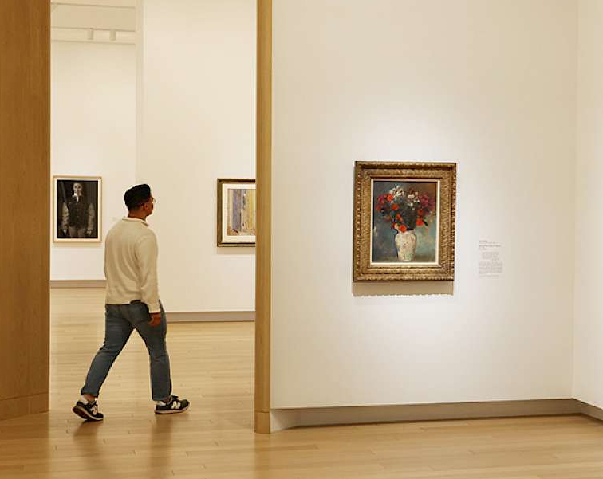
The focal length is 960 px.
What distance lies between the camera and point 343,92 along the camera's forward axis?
8197mm

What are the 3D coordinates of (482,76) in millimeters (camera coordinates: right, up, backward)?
(1602, 1443, -8489)

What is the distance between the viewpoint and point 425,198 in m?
8.39

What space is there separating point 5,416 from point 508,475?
448 cm

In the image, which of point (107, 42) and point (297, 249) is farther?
point (107, 42)

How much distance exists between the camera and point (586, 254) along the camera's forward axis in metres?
8.54

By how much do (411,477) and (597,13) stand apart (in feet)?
14.5

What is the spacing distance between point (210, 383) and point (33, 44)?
3.98 m

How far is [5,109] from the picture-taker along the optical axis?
862 cm

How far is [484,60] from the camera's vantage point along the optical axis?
27.8 feet

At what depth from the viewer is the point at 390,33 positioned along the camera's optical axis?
8.29 m

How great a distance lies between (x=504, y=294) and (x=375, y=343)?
1.28m

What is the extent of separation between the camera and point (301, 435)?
7.95 m

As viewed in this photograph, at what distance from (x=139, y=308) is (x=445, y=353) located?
2749 millimetres

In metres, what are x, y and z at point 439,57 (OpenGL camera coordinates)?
(1.21, 1.59, -8.40)

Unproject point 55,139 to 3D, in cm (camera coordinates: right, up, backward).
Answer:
(-619, 253, -2439)

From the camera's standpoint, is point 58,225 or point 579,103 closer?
point 579,103

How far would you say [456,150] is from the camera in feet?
27.8

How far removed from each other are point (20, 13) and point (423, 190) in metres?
3.96

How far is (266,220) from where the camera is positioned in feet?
26.3
